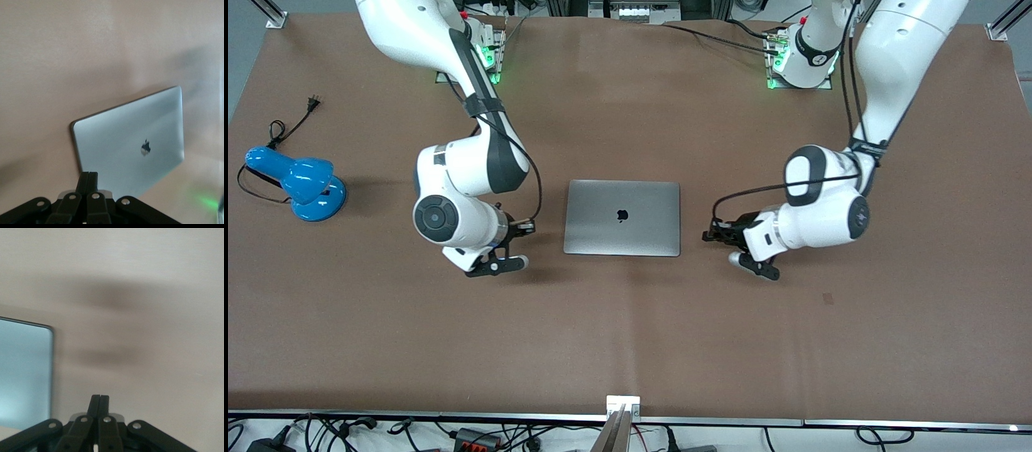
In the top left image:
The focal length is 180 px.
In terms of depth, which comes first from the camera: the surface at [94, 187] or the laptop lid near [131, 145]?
It looks like the surface at [94, 187] is nearer.
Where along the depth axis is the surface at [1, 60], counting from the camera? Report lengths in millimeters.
About 212 millimeters from the camera.
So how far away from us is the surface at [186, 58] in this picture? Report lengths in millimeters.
It's 478 millimeters away.
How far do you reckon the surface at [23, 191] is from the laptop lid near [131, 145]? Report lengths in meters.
The distance is about 0.21 meters.
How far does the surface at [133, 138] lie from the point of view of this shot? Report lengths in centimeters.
It's about 37 centimeters away.
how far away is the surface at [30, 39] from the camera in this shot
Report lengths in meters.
Looks like 0.23 meters.
